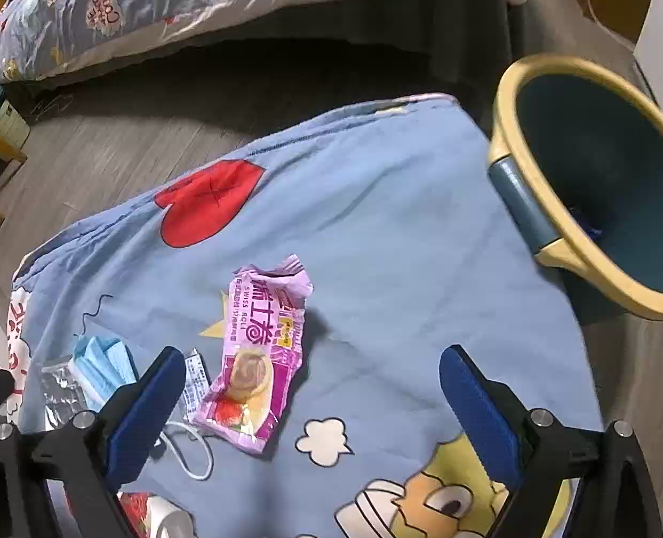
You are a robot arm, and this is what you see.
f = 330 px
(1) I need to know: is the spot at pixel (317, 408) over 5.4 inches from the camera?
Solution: yes
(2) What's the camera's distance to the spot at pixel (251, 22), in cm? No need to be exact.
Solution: 42
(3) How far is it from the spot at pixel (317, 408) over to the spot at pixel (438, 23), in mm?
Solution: 452
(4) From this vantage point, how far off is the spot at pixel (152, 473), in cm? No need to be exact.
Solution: 17
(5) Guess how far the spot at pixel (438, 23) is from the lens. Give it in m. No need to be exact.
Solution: 0.32
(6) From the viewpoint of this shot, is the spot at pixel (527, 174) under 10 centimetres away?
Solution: no
